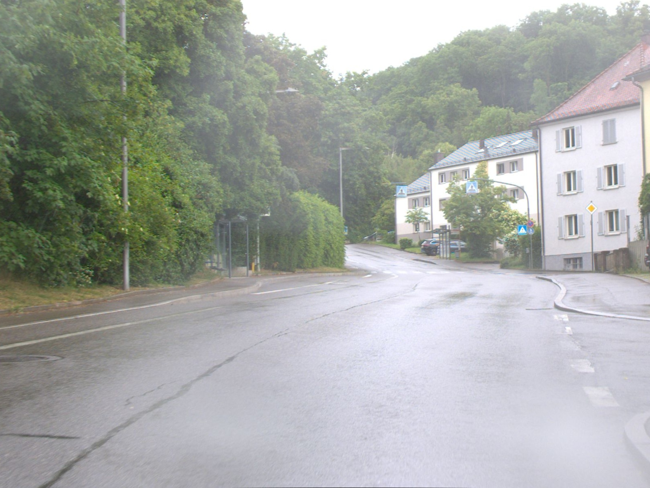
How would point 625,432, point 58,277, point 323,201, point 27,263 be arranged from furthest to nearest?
point 323,201 → point 58,277 → point 27,263 → point 625,432

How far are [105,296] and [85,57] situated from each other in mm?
5270

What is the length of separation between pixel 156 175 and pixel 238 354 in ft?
55.9

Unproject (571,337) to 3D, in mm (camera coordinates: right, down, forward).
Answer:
(3510, 1325, 19784)

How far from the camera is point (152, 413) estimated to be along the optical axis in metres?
11.1

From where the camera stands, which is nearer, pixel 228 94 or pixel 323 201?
pixel 228 94

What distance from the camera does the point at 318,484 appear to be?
319 inches

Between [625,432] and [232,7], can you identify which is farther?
[232,7]

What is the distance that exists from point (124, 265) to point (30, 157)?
5.59 m

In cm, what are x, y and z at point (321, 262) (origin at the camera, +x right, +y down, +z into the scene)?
(-20, 100, 7639)

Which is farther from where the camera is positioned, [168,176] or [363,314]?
[168,176]

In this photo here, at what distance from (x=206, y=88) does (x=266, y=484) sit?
35256 millimetres

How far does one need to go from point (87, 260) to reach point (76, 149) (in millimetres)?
3088

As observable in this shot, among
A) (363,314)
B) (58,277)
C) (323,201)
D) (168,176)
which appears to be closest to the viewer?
(363,314)

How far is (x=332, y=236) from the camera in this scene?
256 ft

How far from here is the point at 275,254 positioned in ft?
206

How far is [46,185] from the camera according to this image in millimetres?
27229

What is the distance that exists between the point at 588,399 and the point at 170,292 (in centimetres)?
2015

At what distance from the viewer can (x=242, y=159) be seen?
4261 cm

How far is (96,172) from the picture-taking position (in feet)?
91.6

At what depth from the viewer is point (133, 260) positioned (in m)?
32.1

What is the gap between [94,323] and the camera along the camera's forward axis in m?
22.5

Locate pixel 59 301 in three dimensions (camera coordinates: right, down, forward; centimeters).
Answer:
(-511, 109, 2682)
